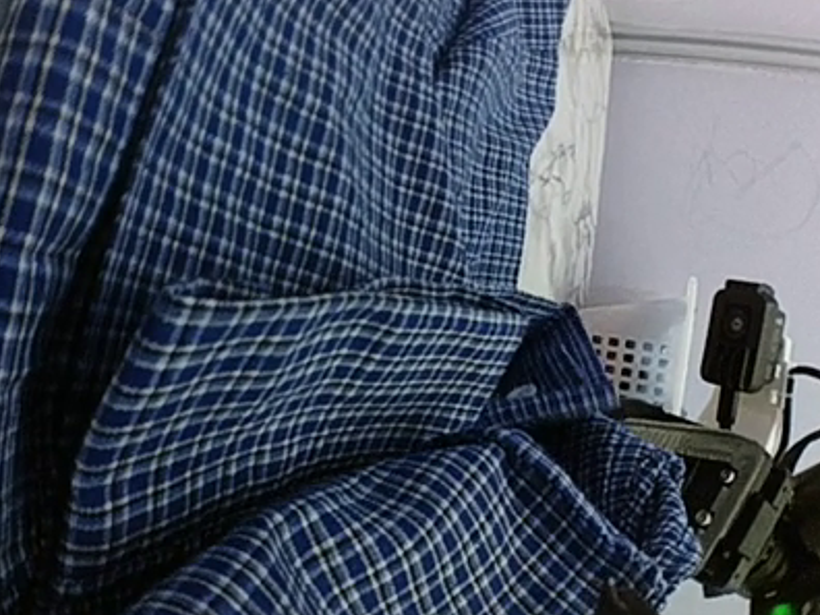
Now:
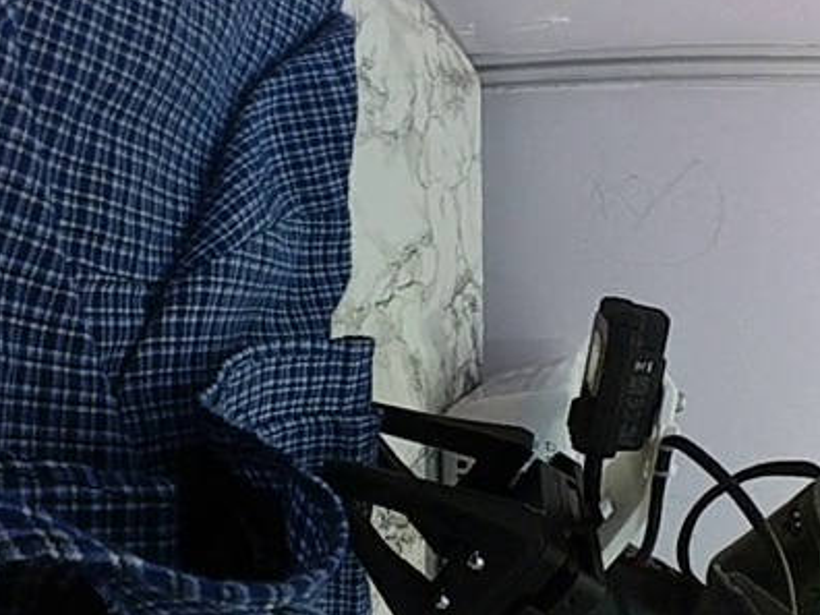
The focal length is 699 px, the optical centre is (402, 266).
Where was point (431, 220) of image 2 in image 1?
[575, 136]
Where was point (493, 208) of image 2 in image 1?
[609, 164]
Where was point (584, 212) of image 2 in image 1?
[693, 178]
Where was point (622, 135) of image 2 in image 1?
[733, 113]
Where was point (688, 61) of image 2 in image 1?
[798, 52]
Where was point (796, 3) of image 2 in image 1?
out of view
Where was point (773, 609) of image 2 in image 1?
on the gripper
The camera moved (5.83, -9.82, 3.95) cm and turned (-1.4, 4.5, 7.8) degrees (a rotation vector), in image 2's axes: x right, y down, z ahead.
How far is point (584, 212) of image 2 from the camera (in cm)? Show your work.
Same point in image 1: (693, 178)
Lens distortion: too large to triangulate
Depth ≈ 70.7 cm
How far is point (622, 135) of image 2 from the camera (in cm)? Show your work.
Same point in image 1: (733, 113)
Lens distortion: too large to triangulate
Depth ≈ 70.0 cm
